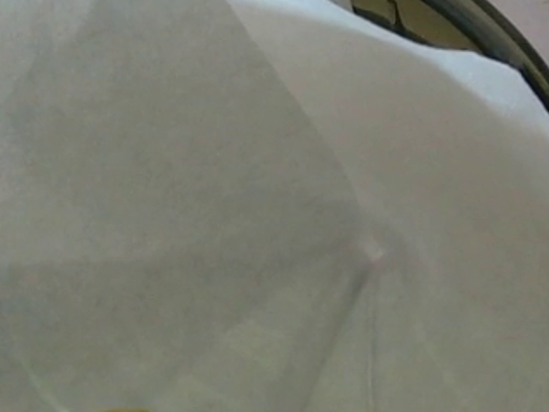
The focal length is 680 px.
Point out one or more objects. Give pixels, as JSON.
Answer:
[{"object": "white paper coffee filter", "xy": [230, 255]}]

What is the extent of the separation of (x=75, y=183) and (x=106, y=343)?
0.031 meters

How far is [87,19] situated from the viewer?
9.6 cm

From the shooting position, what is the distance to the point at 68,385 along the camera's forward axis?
128mm

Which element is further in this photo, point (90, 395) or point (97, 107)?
point (90, 395)

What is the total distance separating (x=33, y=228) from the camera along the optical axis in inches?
4.58

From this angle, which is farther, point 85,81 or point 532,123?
point 85,81

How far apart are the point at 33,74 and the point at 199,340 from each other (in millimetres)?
55

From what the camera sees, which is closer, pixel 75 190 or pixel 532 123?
pixel 532 123

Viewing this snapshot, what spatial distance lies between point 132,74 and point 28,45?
1.4cm

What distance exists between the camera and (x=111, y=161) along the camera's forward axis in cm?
11.2

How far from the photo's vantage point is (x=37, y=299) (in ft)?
0.401

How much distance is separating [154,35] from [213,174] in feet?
0.088

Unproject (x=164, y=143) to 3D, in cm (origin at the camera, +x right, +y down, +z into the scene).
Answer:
(-1.7, -1.0, 11.1)

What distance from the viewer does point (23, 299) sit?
0.121m

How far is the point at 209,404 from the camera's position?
0.413ft

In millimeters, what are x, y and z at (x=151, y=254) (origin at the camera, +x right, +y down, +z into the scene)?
(-21, 8, 123)

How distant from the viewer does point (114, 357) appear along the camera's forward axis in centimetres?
12.7
